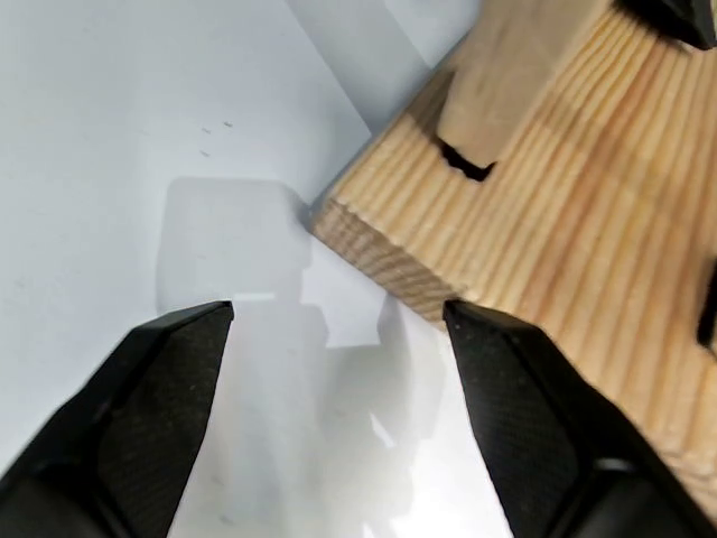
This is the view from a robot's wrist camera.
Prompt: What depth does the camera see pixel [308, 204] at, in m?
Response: 0.131 m.

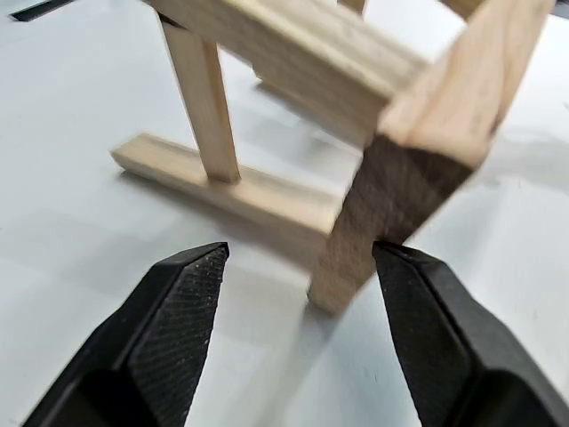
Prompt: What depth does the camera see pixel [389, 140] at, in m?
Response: 0.065 m.

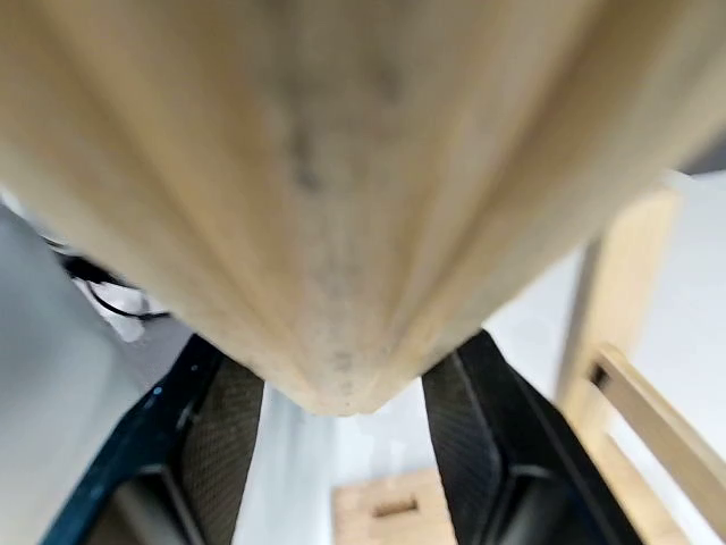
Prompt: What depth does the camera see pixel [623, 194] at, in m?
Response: 0.042 m.

